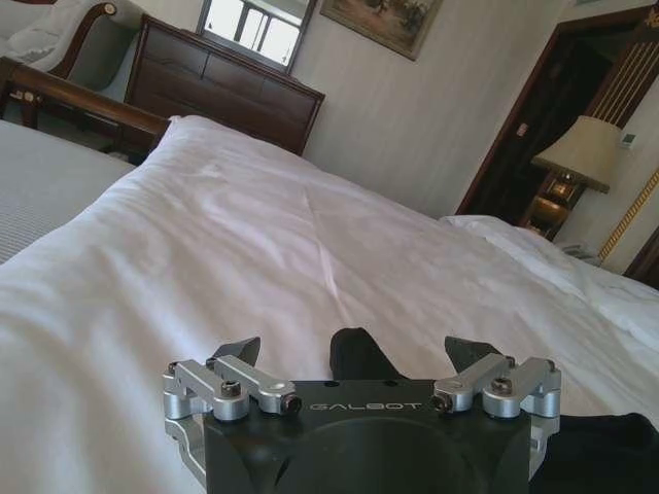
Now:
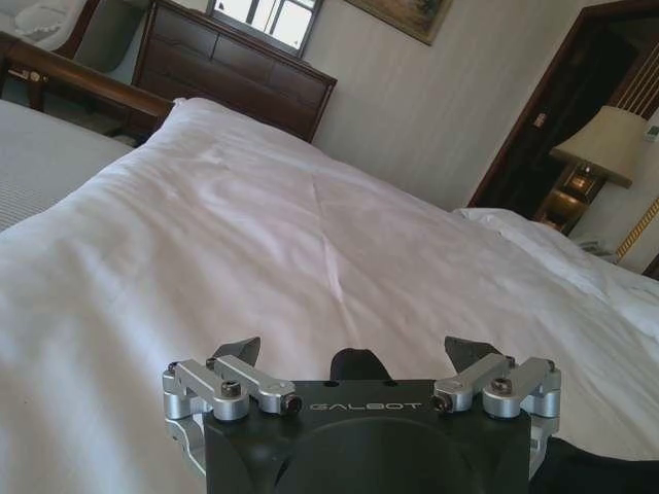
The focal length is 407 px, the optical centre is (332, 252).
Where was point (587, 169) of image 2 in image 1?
[567, 176]
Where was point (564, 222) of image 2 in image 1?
[549, 227]
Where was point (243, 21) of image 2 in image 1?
[231, 39]
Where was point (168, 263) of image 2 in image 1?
[183, 266]
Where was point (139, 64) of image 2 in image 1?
[131, 83]
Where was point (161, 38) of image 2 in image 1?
[152, 57]
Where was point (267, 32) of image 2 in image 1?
[255, 49]
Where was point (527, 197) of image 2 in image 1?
[513, 204]
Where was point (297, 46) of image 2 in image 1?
[285, 63]
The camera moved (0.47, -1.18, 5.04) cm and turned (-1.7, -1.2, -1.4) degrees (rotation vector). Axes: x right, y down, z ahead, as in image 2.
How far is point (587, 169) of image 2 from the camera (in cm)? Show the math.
Match in image 1: (567, 176)
Lens distortion: small
Without the rotation = (567, 176) rotated by (1.7, 1.2, 1.4) degrees = (582, 168)
Disparity in x = 582 - 587 = -5 px, too small to triangulate
Estimated depth: about 219.3 cm
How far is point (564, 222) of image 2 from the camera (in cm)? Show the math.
Match in image 1: (549, 227)
Lens distortion: small
Without the rotation = (549, 227) rotated by (1.7, 1.2, 1.4) degrees = (561, 220)
Disparity in x = 561 - 564 = -3 px, too small to triangulate
Estimated depth: about 227.5 cm
